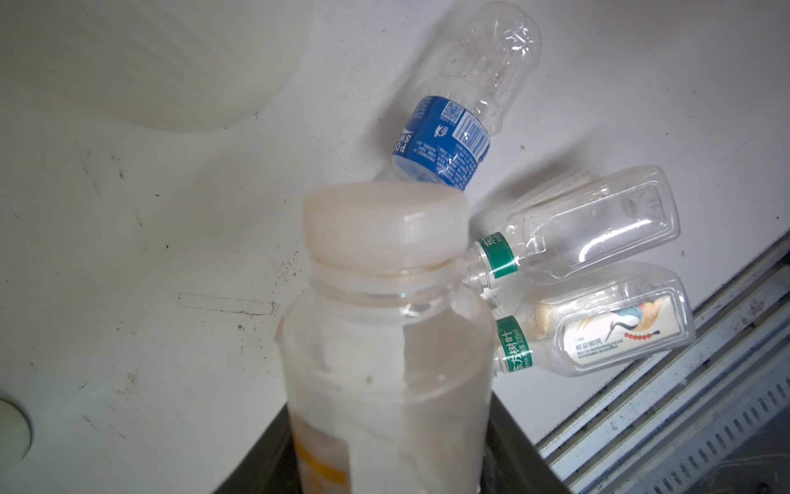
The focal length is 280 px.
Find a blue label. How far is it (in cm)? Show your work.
Pixel: (442, 141)
Endpoints: (410, 120), (481, 160)
Span in the image = √((481 - 410)² + (160 - 120)²) = 81 px
Physical span ≈ 5.7 cm
Distance = focal length × physical span / span in the image = 280 × 5.7 / 81 = 19.7 cm
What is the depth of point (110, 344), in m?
0.250
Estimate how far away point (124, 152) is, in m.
0.236
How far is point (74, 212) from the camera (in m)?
0.239
